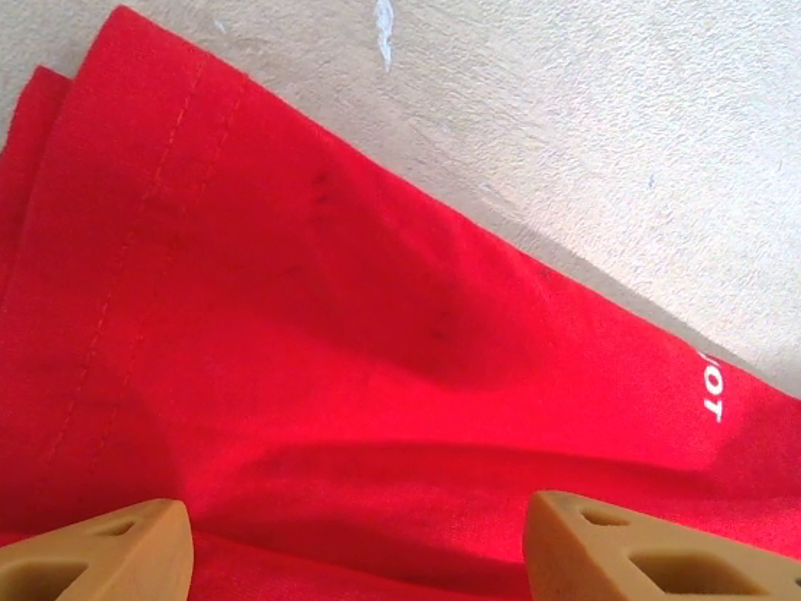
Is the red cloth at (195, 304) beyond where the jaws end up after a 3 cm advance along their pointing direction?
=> No
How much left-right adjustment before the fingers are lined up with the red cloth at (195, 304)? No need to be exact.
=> Left 3 cm
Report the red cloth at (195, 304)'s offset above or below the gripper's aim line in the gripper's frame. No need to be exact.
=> Up 3 cm
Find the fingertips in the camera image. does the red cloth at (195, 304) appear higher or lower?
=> Higher
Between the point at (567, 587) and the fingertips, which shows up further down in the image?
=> The point at (567, 587)
